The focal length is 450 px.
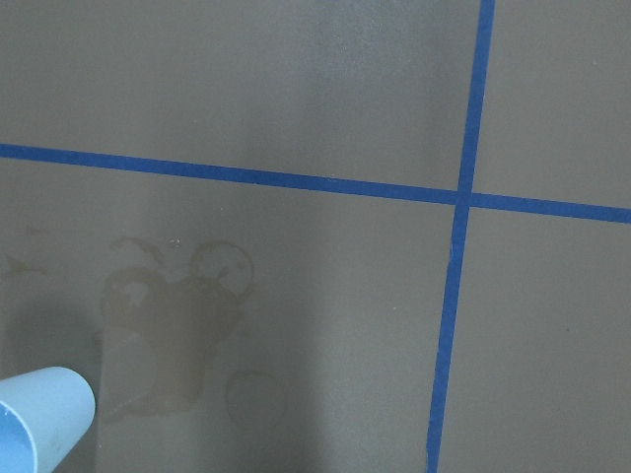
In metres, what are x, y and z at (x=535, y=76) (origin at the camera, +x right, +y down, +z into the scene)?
(0.152, -0.110, 0.314)

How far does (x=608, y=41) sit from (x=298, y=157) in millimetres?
228

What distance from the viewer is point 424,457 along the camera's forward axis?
1.074ft

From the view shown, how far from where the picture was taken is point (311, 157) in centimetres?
32.3

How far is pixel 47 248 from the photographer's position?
0.335m

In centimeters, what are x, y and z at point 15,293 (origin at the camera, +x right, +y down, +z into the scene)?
(-22.4, 4.3, 33.8)

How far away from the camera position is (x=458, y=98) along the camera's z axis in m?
0.317

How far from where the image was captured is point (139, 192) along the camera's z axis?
33.0 cm

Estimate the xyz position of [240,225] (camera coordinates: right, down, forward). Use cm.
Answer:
(-5.4, -0.7, 32.7)

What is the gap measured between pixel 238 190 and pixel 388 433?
0.674 feet

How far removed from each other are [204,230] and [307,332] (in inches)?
4.12

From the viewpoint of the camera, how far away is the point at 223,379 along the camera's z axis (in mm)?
331

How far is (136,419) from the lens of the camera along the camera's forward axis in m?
0.336

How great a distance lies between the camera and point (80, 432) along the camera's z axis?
30.7 centimetres

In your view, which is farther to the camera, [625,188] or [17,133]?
[17,133]

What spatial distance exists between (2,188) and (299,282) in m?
0.231

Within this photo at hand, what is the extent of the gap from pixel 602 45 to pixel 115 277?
0.380 meters

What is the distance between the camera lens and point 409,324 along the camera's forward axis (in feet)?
1.062

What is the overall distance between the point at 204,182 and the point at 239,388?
15.2cm
